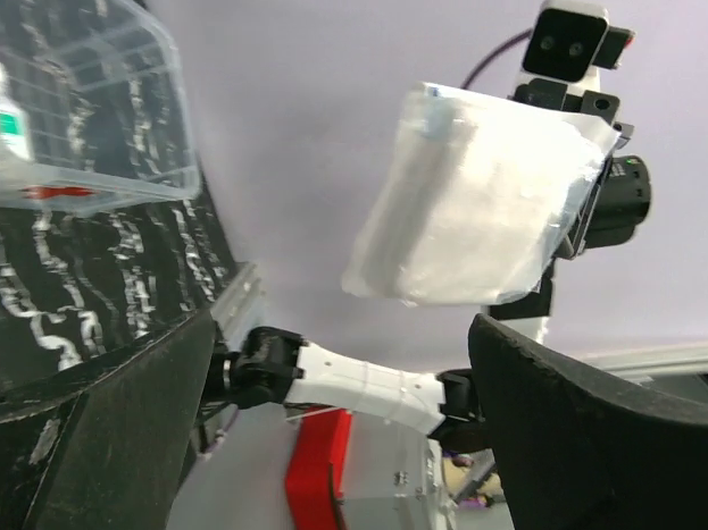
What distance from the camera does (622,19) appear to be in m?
0.609

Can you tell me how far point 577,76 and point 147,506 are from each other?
1.079 feet

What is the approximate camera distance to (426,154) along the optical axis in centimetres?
14.8

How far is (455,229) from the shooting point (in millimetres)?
161

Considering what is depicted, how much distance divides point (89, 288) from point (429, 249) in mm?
389

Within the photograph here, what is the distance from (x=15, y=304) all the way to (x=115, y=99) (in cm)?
22.6

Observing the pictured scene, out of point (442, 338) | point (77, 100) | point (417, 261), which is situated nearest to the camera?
point (417, 261)

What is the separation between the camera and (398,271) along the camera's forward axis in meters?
0.168

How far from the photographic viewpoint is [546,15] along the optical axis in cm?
28.3

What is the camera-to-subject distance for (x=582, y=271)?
789 millimetres

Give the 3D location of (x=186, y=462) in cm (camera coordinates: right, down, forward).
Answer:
(-20.4, 24.2, 53.5)

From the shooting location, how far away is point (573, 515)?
80 mm

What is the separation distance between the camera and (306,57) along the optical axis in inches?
26.13

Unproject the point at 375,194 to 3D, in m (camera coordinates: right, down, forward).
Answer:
(0.036, -0.117, 0.743)

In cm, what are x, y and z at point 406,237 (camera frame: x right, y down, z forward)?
(1.9, -1.0, 16.1)

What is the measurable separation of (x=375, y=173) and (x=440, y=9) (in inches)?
9.83

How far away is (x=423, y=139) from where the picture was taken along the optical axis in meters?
0.146

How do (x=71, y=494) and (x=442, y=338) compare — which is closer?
(x=71, y=494)

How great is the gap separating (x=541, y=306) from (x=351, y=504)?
0.630 m

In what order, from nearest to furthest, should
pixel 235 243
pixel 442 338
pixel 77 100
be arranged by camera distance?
pixel 77 100 < pixel 235 243 < pixel 442 338

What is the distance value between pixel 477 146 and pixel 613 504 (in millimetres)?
110

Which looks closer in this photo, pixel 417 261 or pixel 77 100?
pixel 417 261

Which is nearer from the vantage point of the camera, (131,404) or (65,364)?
(131,404)
